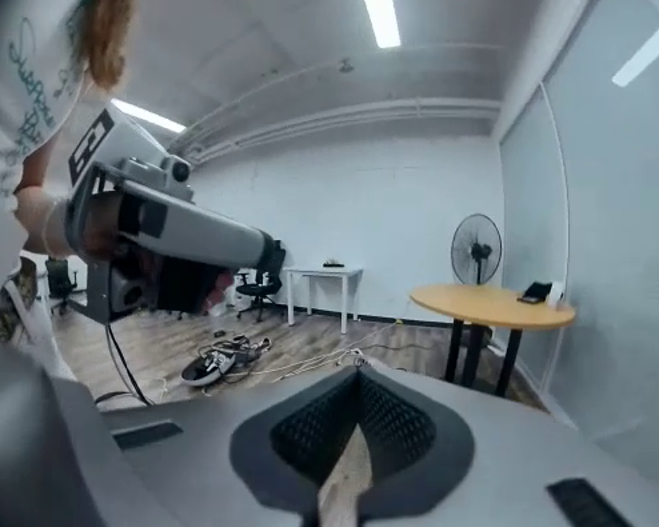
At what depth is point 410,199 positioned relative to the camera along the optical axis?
94.49 inches

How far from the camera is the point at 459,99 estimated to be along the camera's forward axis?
1.585m

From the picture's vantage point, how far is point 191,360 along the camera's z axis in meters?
1.560

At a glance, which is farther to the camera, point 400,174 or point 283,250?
point 283,250

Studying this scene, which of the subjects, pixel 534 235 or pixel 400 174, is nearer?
pixel 534 235

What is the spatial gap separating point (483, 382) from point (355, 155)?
9.952ft

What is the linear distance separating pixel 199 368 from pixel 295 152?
123.22 inches

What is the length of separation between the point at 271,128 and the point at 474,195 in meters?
2.859

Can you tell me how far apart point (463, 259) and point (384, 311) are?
122.2 cm

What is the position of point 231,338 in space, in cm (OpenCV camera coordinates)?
(-110.4, 81.2, 210.1)

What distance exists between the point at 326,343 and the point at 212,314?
189.2 centimetres

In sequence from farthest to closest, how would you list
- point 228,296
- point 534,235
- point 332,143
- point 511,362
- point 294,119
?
point 228,296 → point 332,143 → point 294,119 → point 534,235 → point 511,362

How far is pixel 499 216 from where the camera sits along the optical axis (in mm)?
1891

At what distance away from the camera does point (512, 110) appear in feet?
3.957

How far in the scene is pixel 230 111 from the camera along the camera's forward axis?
2831mm

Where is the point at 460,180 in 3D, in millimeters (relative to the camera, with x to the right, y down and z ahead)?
(1616, -1069, 2104)

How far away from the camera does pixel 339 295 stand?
2866 mm

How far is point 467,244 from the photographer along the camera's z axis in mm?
1862

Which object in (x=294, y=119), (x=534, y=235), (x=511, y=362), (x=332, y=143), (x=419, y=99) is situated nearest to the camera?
(x=511, y=362)

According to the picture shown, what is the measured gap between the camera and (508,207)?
1604 millimetres

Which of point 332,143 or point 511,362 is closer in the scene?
point 511,362

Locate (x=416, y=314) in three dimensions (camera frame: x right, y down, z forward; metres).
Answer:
(1.132, 0.669, 2.421)

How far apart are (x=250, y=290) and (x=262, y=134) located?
224.5cm
